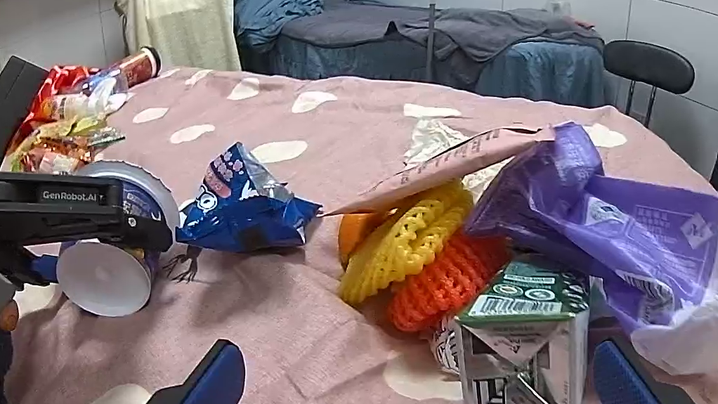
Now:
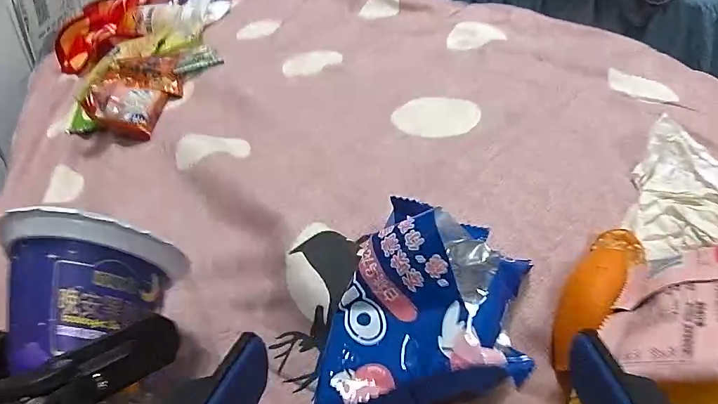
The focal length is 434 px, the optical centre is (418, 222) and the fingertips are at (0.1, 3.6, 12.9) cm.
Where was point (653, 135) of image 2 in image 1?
[415, 130]
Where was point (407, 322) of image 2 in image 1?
[226, 197]
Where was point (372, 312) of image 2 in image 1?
[210, 198]
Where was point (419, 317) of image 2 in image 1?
[231, 193]
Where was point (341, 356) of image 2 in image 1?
[195, 222]
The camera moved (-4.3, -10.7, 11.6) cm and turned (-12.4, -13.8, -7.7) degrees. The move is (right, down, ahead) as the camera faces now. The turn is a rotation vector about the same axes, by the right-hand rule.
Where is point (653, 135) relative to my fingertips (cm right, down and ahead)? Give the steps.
Match in image 1: (415, 130)
Lens distortion: too large to triangulate
Depth by eye ≈ 24.9 cm
Right of the camera ≈ 15.3 cm
Down from the camera ≈ -5.7 cm
From the fingertips = (right, down, depth) − fingertips = (15.3, -5.7, 24.9) − (0.1, 3.6, 12.9) = (15.2, -9.3, 12.0) cm
If I closed now, would that point be between the fingertips? no
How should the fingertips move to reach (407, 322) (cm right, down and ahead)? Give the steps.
Match in image 1: (226, 197)
Lens distortion: small
Without the rotation = (226, 197) rotated by (12.4, 13.8, 7.7) degrees = (347, 87)
Disparity in y = 87 − 322 = -235 px
Pixels from centre = 87 − 222 = -135 px
Depth = (focal length × move down − pixels from centre × move ahead) ÷ disparity = (434 × (-10.7) − (-135) × 11.6) ÷ (-235) = (-4643.8 − (-1566)) ÷ (-235) = -3077.8 ÷ (-235) = 13.1 cm
Right of the camera = (x − centre x) × depth ÷ focal length = (407 − 418) × 13.1 ÷ 434 = -0.3 cm
Down from the camera = (y − centre y) × depth ÷ focal length = (322 − 222) × 13.1 ÷ 434 = 3.0 cm
From the fingertips = (right, down, depth) − fingertips = (-0.3, 3.0, 13.1) − (0.1, 3.6, 12.9) = (-0.4, -0.6, 0.2) cm
If I closed now, would that point be between the fingertips? yes
